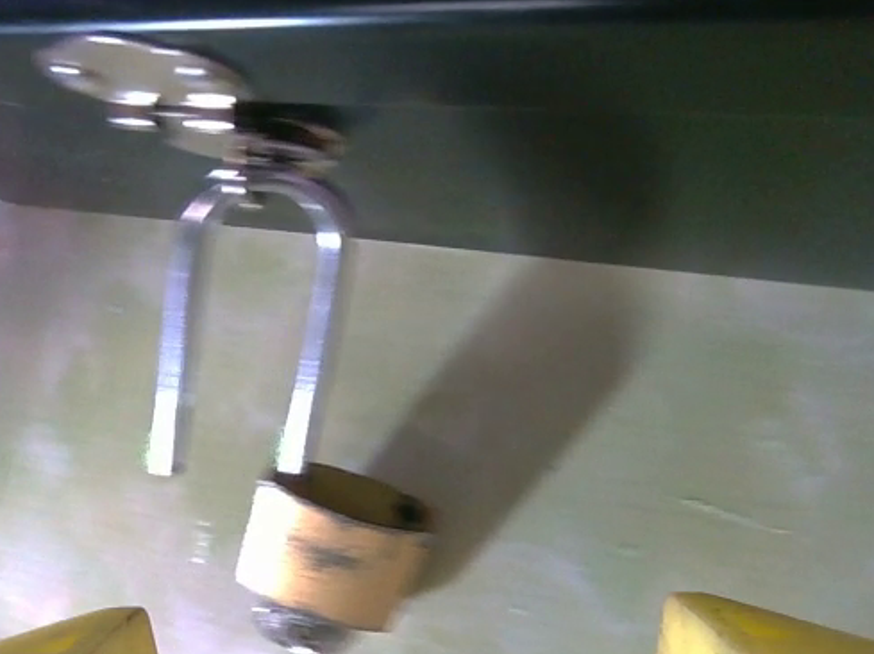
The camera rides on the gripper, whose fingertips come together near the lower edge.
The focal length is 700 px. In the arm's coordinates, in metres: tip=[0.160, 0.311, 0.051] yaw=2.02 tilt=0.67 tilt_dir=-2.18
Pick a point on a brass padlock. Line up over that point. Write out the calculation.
Brass padlock: pixel (336, 551)
Spot straight below the gripper: (483, 583)
Offset right in the image ≈ -0.021 m
Offset up in the image ≈ 0.008 m
Image right, in the arm's axes = (cos(yaw), sin(yaw)) = (cos(2.02), sin(2.02)) = (-0.434, 0.901)
Image up, in the arm's axes = (-sin(yaw), cos(yaw)) = (-0.901, -0.434)
Move = offset right · image right + offset up · image up = -0.021 · (-0.434, 0.901) + 0.008 · (-0.901, -0.434) = (0.002, -0.022) m
Goal = tip + move = (0.160, 0.311) + (0.002, -0.022) = (0.162, 0.289) m
Distance to move = √(0.002² + (-0.022)²) = 0.022 m
Already lined up (within 0.02 m)? 0.022 ≥ 0.02, so no
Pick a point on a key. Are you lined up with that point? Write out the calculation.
Key: pixel (295, 628)
Spot straight below the gripper: (483, 583)
Offset right in the image ≈ -0.038 m
Offset up in the image ≈ -0.009 m
Image right, in the arm's axes = (cos(yaw), sin(yaw)) = (cos(2.02), sin(2.02)) = (-0.434, 0.901)
Image up, in the arm's axes = (-sin(yaw), cos(yaw)) = (-0.901, -0.434)
Move = offset right · image right + offset up · image up = -0.038 · (-0.434, 0.901) + (-0.009) · (-0.901, -0.434) = (0.025, -0.030) m
Goal = tip + move = (0.160, 0.311) + (0.025, -0.030) = (0.185, 0.281) m
Distance to move = √(0.025² + (-0.030)²) = 0.039 m
Lined up (within 0.02 m)? 0.039 ≥ 0.02, so no
